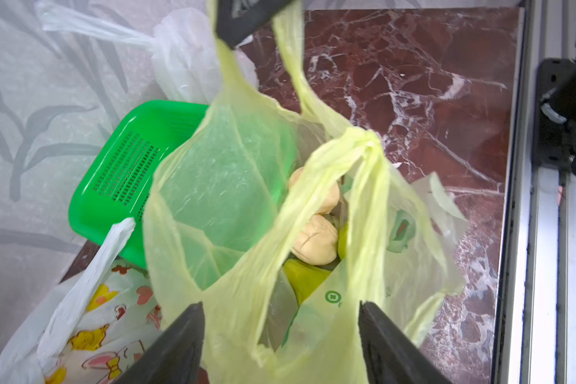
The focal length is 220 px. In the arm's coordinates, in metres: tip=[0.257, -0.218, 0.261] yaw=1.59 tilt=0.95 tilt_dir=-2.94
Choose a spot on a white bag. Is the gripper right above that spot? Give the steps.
White bag: pixel (181, 44)
Going straight down, the gripper lands at: (324, 308)
Gap right in the image: about -0.205 m
Gap up in the image: about 0.391 m
Image right, in the arm's axes = (cos(yaw), sin(yaw)) = (cos(1.59), sin(1.59)) = (-0.019, 1.000)
Image up, in the arm's axes = (-sin(yaw), cos(yaw)) = (-1.000, -0.019)
Move = gap right * image right + gap up * image up = -0.205 * (-0.019, 1.000) + 0.391 * (-1.000, -0.019) = (-0.387, -0.212) m
Goal = tip + move = (0.257, -0.218) + (-0.387, -0.212) = (-0.130, -0.430) m
Length of the move = sqrt((-0.387)^2 + (-0.212)^2) = 0.441 m
Lined up (within 0.02 m)? 0.441 >= 0.02, so no
